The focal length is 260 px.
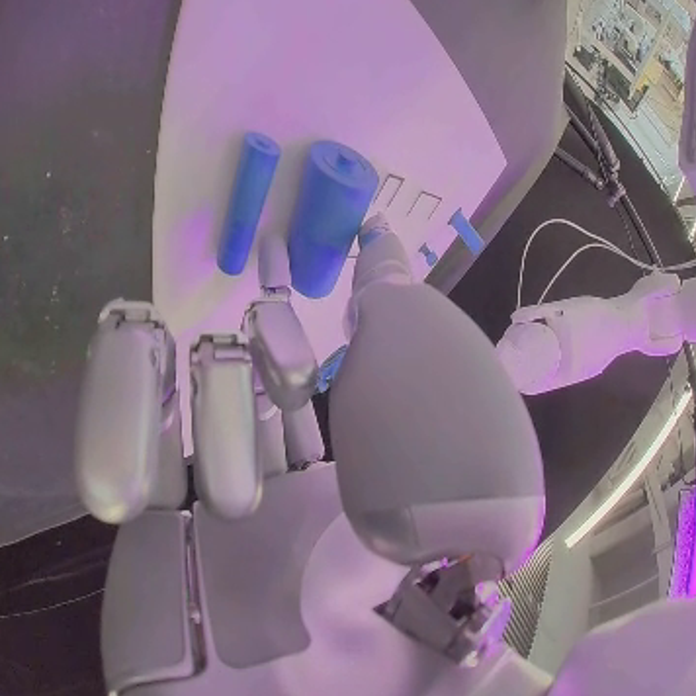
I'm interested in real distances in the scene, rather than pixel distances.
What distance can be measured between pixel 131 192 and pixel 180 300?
0.178 feet

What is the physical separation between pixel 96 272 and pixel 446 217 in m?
0.30

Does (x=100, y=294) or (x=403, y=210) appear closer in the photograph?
(x=100, y=294)

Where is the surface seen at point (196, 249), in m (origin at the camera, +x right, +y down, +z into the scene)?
(-0.067, -0.034, 0.101)

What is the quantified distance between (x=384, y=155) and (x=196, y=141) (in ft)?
0.35

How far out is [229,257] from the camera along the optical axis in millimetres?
101

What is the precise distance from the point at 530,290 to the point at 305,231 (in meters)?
0.76

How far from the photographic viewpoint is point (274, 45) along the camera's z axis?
0.197ft

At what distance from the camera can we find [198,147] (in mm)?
70

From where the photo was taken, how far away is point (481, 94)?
15.0cm

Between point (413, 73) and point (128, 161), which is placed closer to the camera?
point (128, 161)

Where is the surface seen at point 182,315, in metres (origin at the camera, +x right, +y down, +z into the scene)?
(-0.088, -0.012, 0.123)

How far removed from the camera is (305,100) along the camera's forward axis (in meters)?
0.08

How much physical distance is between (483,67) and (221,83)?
180 mm

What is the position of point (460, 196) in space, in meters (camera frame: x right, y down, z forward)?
(0.124, -0.128, 0.252)

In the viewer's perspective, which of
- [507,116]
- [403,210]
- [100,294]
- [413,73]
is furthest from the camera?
[507,116]

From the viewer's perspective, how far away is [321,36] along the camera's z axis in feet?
0.22

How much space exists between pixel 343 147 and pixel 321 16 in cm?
4.7

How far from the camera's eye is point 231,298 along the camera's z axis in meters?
0.14

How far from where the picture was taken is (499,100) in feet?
0.56

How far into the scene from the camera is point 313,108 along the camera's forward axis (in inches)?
3.48

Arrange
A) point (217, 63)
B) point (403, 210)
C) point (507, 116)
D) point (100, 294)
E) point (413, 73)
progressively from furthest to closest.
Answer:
point (507, 116) → point (403, 210) → point (413, 73) → point (100, 294) → point (217, 63)

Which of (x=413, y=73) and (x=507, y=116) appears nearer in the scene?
(x=413, y=73)
